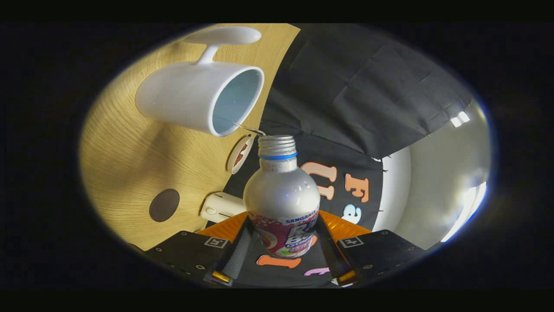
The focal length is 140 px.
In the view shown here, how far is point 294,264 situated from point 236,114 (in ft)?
3.316

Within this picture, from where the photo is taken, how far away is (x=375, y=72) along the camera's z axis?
1.417ft

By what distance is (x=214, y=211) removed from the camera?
1.443 feet

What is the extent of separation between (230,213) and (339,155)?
931mm

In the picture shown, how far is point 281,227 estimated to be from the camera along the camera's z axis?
9.8cm

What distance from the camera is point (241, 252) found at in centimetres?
8.4

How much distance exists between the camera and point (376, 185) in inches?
42.01

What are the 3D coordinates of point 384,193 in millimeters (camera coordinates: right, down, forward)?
(1184, 408, 1261)

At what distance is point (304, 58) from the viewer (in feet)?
1.610

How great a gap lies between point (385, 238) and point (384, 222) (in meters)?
1.826

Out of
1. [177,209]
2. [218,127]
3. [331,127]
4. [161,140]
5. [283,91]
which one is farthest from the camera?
[331,127]

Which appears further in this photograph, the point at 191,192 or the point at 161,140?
the point at 191,192

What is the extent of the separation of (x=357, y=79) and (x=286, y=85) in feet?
1.267

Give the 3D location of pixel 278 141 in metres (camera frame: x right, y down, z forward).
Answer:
(-0.001, -0.015, 0.095)

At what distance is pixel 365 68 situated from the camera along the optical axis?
0.439 m

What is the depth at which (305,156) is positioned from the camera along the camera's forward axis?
39.65 inches

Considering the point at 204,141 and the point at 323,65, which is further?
the point at 323,65

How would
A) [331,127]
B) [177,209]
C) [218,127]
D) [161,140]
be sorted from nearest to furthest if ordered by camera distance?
[218,127] < [161,140] < [177,209] < [331,127]

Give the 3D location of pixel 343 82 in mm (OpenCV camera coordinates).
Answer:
(317, -461, 567)

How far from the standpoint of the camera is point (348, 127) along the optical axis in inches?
34.00

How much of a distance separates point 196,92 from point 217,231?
0.110 meters

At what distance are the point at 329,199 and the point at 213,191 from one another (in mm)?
768

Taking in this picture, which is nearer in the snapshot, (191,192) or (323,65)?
(191,192)
